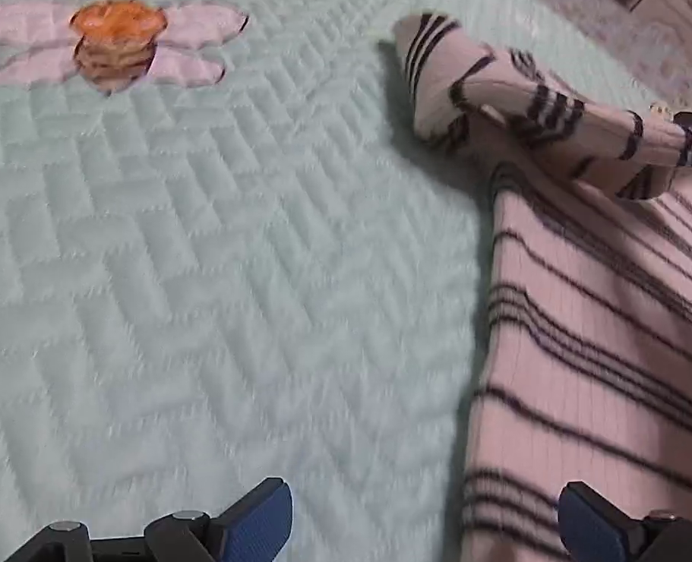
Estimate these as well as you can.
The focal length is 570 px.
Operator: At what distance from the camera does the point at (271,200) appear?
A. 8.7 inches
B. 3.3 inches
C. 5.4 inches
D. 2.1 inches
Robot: A
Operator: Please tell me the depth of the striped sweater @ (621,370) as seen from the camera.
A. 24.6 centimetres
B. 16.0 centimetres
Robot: A
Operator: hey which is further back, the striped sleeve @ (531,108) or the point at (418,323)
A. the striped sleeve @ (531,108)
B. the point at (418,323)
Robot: A
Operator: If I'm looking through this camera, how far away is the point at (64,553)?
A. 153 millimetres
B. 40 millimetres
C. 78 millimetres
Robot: C
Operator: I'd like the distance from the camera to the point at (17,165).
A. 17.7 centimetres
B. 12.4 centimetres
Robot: A
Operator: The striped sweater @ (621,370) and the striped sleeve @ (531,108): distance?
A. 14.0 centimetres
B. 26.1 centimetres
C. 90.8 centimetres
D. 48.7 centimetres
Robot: A
